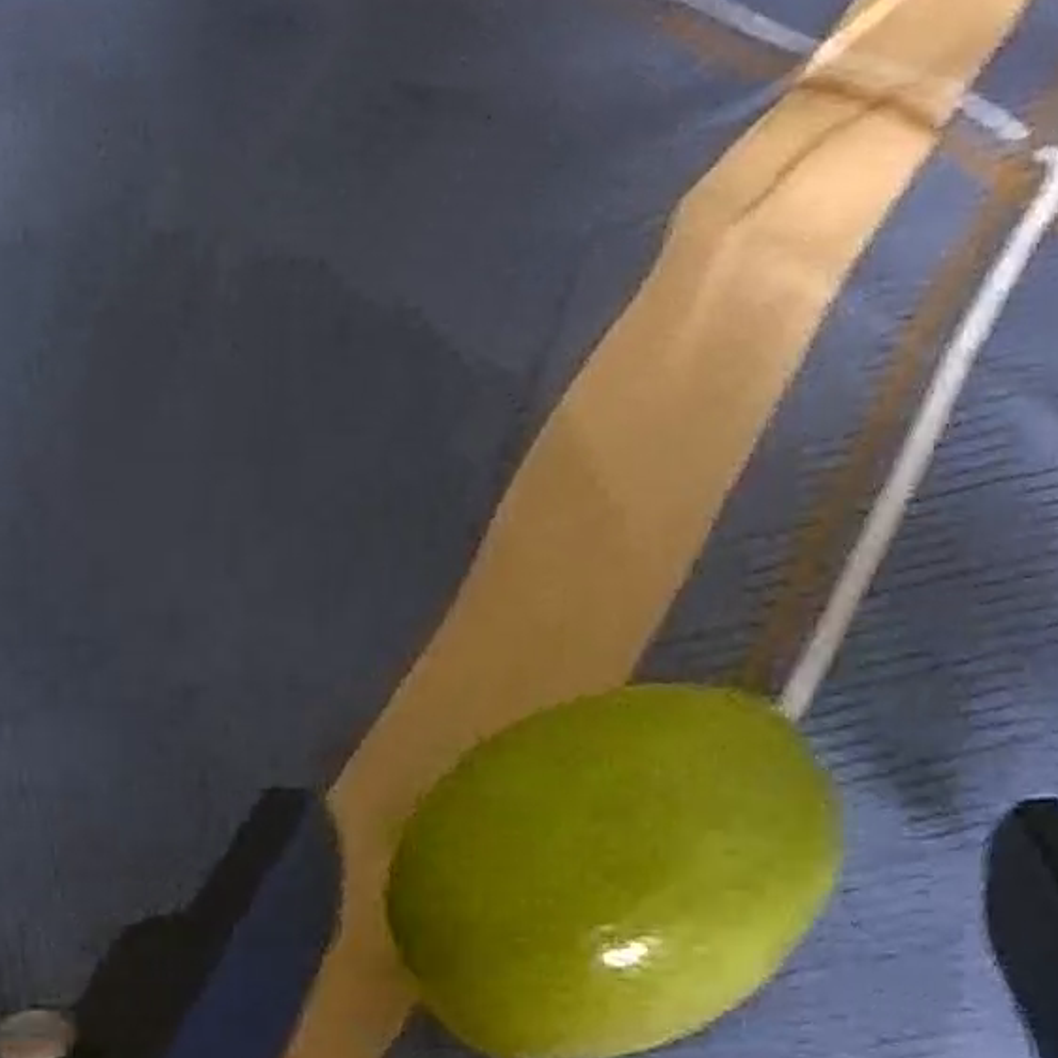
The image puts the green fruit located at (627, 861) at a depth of 0.105 meters.
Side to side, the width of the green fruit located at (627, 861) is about 0.047 meters.
